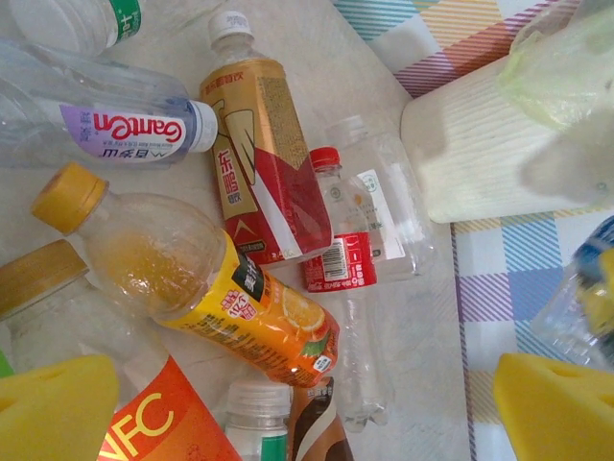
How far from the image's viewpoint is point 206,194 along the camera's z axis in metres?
0.277

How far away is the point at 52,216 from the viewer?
16.5 centimetres

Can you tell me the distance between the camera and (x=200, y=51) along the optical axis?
0.966 ft

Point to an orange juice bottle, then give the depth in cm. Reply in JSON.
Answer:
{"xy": [201, 283], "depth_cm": 19.5}

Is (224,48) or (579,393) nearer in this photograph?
(579,393)

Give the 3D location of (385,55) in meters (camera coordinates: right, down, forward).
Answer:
(0.130, -0.275, 0.584)

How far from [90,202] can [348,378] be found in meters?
0.243

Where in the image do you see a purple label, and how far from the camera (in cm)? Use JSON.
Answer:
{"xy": [105, 125], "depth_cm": 17.4}

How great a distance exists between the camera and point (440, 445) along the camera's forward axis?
51.6 centimetres

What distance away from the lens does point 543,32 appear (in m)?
0.463

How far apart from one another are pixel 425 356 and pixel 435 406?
0.071m

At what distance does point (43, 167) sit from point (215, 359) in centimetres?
15.8

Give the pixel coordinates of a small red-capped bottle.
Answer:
(336, 245)

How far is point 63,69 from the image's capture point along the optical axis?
0.165m

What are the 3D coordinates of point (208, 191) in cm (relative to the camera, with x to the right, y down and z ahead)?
(-6.9, -3.0, 27.9)

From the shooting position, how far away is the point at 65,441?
7.4 centimetres

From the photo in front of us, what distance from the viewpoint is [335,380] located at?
317 millimetres

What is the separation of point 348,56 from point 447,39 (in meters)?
0.174

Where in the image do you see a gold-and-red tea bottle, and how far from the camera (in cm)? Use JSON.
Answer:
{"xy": [264, 163], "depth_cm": 24.9}

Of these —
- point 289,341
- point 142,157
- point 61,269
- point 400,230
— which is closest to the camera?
point 61,269

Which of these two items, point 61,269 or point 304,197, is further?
point 304,197
